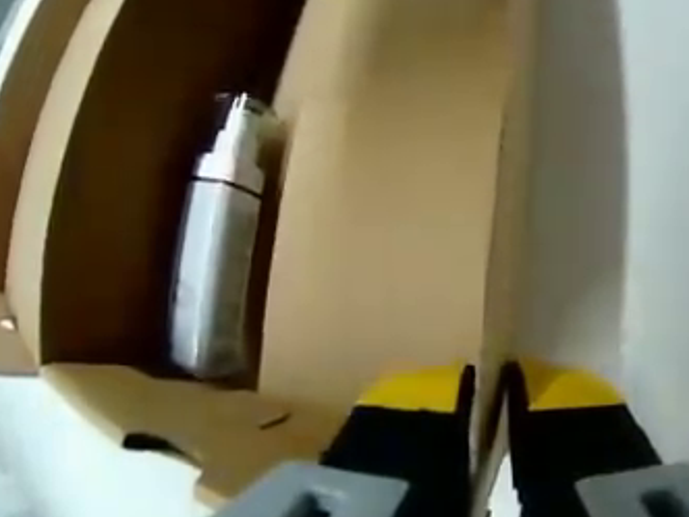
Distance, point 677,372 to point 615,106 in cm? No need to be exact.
About 11 cm apart.

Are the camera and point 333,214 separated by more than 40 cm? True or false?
false

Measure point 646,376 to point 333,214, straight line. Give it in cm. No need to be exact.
They're about 14 cm apart.

